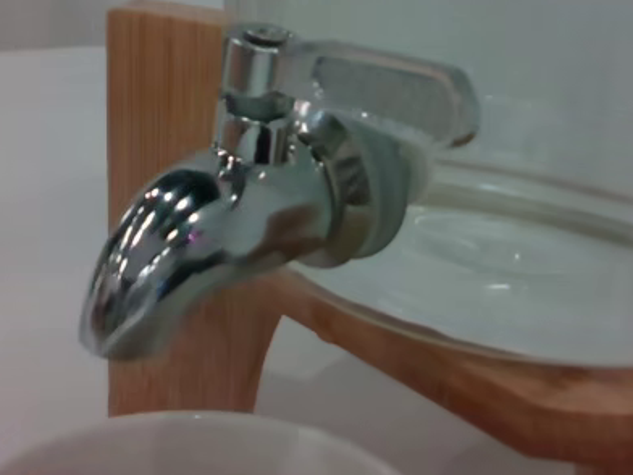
**How far does the point at column 422, row 375 lie from the point of view of this shot in centimetres?**
20.1 cm

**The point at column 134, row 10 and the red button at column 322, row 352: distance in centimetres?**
I can't tell, because I don't see any red button.

**Find the spout and give the pixel.**
column 159, row 259

